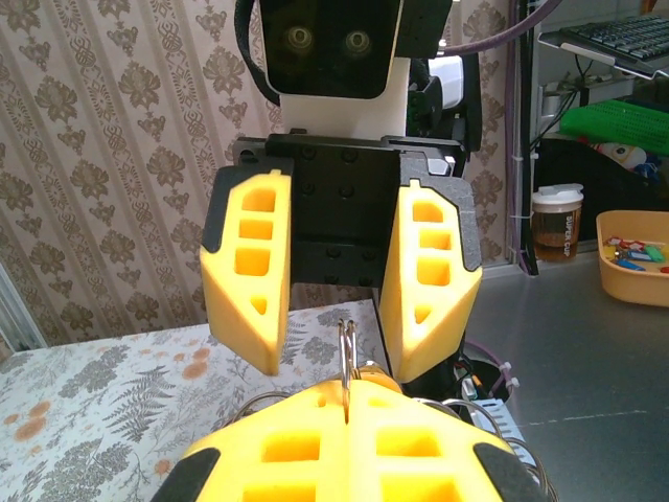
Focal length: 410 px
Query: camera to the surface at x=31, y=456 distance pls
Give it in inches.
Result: ~21.4 inches.
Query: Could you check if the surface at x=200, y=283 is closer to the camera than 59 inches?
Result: Yep.
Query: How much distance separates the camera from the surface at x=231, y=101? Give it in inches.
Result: ~26.5 inches.
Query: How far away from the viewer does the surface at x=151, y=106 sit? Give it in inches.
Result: ~26.5 inches.
